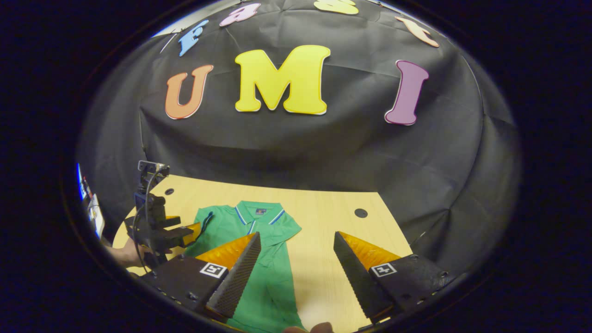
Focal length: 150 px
Q1. The spot at column 247, row 180 — depth (mm)? Return JSON.
A1. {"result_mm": 686}

Q2. Along the viewing direction, how far away is the spot at column 176, row 153 (mm)? Return JSON.
A2. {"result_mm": 630}

Q3. depth of the spot at column 409, row 217
(in mm) Return JSON.
A3. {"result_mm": 528}

Q4. Depth to the spot at column 190, row 184, please. (in mm) Return JSON.
A4. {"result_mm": 569}

Q5. Taking depth into account, what's the distance between the spot at column 189, row 233 and the spot at column 176, row 153 (mm)? Return JSON.
A5. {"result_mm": 660}

